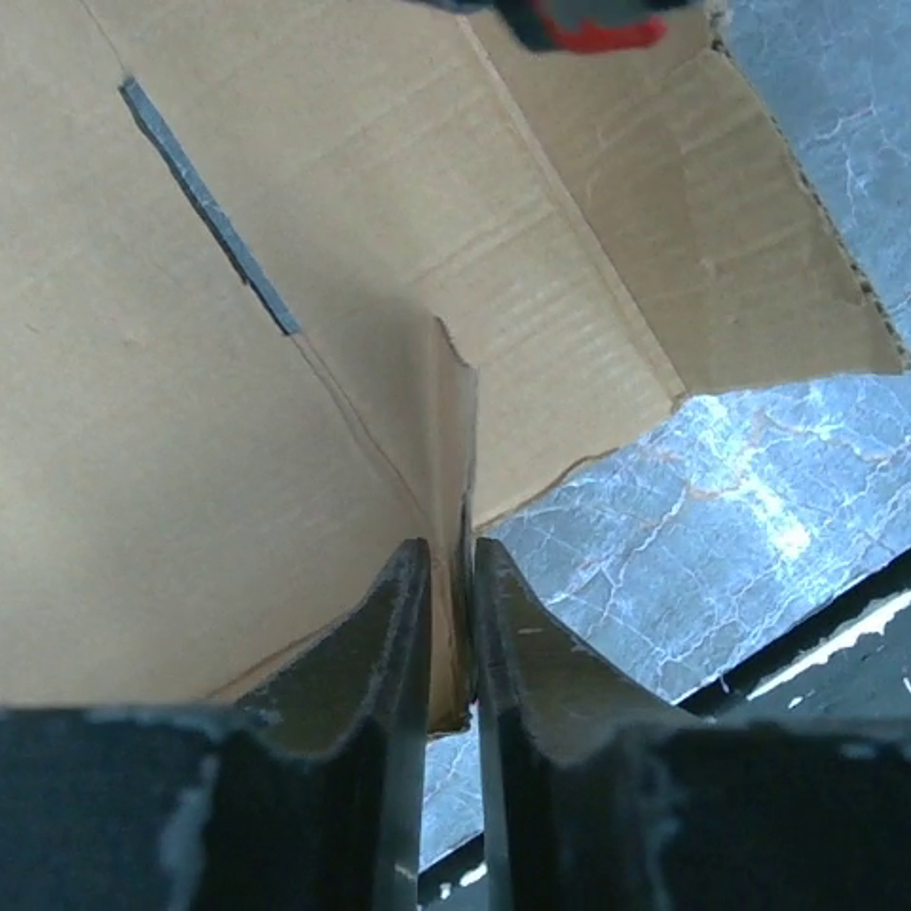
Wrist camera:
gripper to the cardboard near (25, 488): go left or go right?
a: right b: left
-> b: left
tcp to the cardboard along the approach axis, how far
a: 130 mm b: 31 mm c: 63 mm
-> b: 31 mm
